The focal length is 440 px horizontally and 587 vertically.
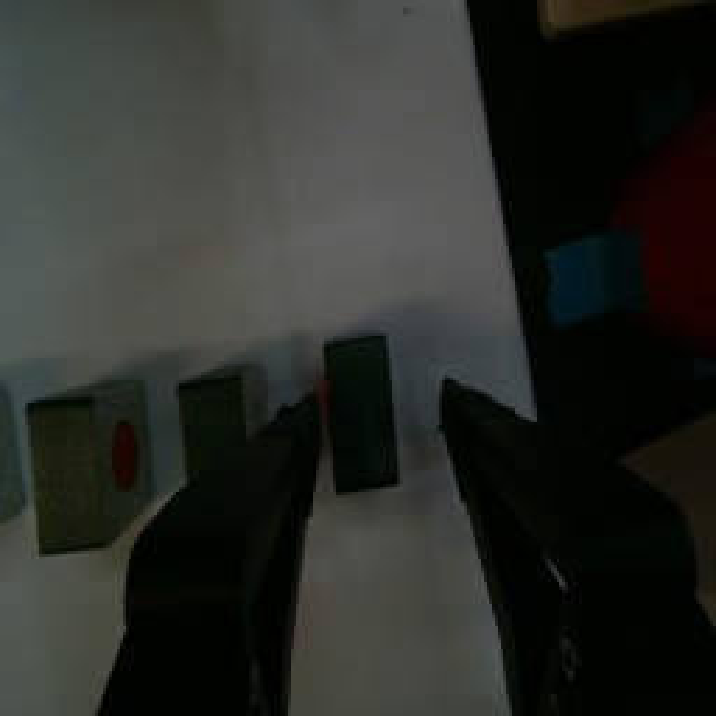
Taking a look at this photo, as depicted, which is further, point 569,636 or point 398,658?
point 398,658

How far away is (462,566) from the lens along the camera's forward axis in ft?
0.582

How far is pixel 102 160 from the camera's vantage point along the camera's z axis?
0.162 meters

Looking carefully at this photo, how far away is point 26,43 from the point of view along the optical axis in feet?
0.522

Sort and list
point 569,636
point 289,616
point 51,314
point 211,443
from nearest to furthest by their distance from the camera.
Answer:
point 569,636 < point 289,616 < point 211,443 < point 51,314

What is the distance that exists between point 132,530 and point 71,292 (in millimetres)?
72

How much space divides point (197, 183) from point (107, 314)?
51mm

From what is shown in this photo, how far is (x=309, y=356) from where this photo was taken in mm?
170

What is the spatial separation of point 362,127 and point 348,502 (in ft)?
0.358

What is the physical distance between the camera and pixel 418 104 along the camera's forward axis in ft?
0.548

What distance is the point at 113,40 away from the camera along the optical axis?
0.527 ft

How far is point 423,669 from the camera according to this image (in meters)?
0.179

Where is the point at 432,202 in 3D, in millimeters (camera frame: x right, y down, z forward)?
(28, -45, 169)

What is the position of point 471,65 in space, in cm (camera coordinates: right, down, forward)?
(4.3, -8.5, 16.7)

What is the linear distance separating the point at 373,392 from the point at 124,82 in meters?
0.127

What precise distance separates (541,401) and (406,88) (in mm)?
106

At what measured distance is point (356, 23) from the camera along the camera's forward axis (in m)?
0.164

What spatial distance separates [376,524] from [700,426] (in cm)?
13.7

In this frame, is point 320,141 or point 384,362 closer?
point 384,362

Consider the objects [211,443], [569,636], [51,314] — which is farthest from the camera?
[51,314]

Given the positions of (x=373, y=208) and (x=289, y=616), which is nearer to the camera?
(x=289, y=616)

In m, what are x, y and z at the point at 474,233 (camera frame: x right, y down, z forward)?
(0.044, -0.037, 0.171)

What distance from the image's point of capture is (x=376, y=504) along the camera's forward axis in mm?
174
